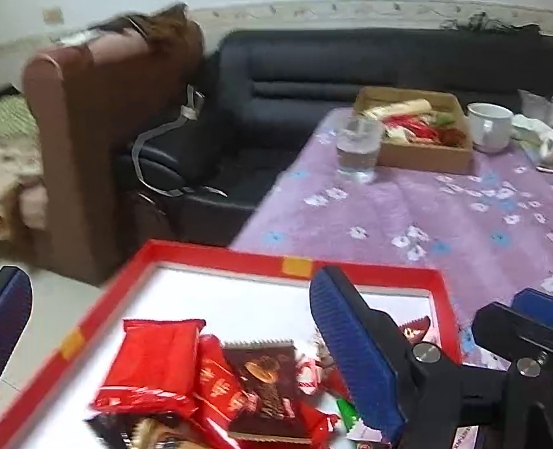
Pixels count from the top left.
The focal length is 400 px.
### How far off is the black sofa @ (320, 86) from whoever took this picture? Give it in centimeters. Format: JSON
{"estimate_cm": 156.1}

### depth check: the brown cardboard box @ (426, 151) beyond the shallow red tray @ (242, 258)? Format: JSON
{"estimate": true}

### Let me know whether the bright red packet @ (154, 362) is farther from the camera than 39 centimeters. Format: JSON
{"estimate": false}

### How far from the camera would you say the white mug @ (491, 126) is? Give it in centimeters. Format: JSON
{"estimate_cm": 57.1}

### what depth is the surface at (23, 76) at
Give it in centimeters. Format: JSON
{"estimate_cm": 102.9}

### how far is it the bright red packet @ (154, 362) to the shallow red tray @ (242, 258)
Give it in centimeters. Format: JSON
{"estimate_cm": 13.7}

